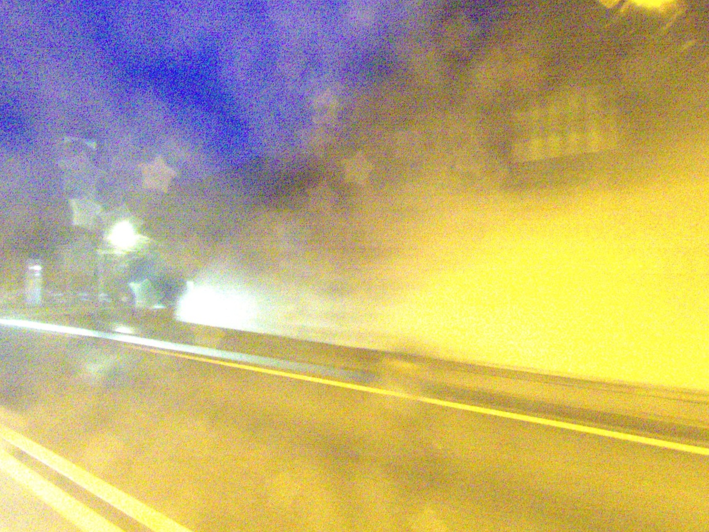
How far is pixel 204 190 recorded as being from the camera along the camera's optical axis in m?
42.7

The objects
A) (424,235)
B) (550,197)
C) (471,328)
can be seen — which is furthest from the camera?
(424,235)

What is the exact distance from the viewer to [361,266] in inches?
343

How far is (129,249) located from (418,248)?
41.9m

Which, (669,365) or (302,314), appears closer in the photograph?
(669,365)

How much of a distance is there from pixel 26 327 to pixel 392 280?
10.7 meters

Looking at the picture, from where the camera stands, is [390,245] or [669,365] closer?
[669,365]

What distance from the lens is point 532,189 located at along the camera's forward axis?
21.9ft

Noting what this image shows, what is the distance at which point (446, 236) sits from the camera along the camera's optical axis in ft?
25.0

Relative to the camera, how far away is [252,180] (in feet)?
38.0

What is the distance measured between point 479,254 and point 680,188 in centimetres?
244

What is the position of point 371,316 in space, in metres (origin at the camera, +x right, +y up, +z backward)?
(0.28, -0.84, -8.42)

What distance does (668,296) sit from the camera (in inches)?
225

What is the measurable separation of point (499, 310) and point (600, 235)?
1557 millimetres

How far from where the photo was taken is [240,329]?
10902 millimetres

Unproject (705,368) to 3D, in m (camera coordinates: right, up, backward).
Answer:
(3.62, -1.03, -5.38)

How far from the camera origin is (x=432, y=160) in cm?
766

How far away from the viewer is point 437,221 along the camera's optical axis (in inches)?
302

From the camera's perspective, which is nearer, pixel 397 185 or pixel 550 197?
pixel 550 197

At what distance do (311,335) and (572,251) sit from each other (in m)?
4.84

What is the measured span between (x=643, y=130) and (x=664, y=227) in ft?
3.57

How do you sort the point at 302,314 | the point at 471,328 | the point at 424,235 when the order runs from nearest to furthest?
the point at 471,328, the point at 424,235, the point at 302,314

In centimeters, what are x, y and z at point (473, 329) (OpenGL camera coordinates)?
(166, -87, -710)
